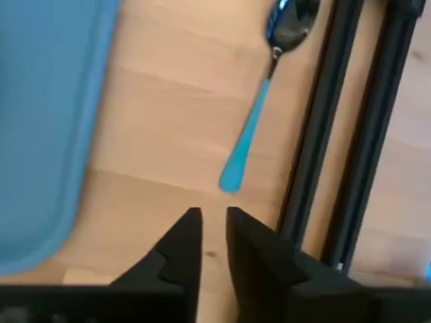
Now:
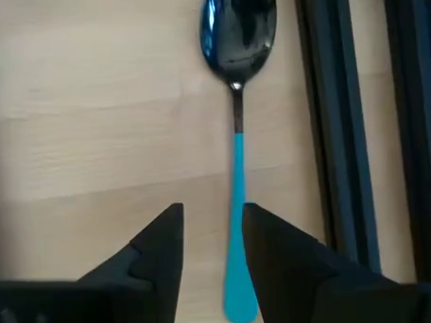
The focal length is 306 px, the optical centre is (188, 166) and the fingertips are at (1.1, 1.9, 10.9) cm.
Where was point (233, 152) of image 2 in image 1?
[260, 91]
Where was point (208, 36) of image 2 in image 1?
[275, 14]
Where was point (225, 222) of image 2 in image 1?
[236, 136]
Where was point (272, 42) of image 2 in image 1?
[309, 32]
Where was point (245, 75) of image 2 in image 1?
[285, 47]
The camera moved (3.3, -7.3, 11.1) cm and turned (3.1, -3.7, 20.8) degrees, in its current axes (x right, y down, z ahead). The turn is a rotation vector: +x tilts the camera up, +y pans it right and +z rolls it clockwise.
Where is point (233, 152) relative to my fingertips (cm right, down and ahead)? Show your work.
Same point in image 1: (260, 91)
Lens distortion: small
With the camera's turn undone = (260, 91) rotated by (-3.1, 3.7, -20.8) degrees = (251, 83)
Shift in y = 83 − 152 = -69 px
Pixels from centre = 83 − 166 = -83 px
Depth = (focal length × move down − pixels from centre × move ahead) ÷ shift = (306 × (-7.3) − (-83) × 11.1) ÷ (-69) = (-2233.8 − (-921.3)) ÷ (-69) = -1312.5 ÷ (-69) = 19.0 cm
Right of the camera = (x − centre x) × depth ÷ focal length = (233 − 188) × 19.0 ÷ 306 = 2.8 cm
Down from the camera = (y − centre y) × depth ÷ focal length = (152 − 166) × 19.0 ÷ 306 = -0.9 cm
Offset = (right, down, depth) − fingertips = (2.8, -0.9, 19.0) − (1.1, 1.9, 10.9) = (1.7, -2.8, 8.1) cm
Between the fingers? no
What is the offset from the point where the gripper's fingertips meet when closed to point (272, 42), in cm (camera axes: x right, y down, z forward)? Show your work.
Same point in image 1: (309, 32)
Lens distortion: small, but there's too little parallax to triangulate reliably
Estimated depth ≈ 17.8 cm
Right of the camera = (x − centre x) × depth ÷ focal length = (272 − 188) × 17.8 ÷ 306 = 4.9 cm
Down from the camera = (y − centre y) × depth ÷ focal length = (42 − 166) × 17.8 ÷ 306 = -7.2 cm
Offset = (right, down, depth) − fingertips = (4.9, -7.2, 17.8) − (1.1, 1.9, 10.9) = (3.8, -9.1, 6.9) cm
Between the fingers? no
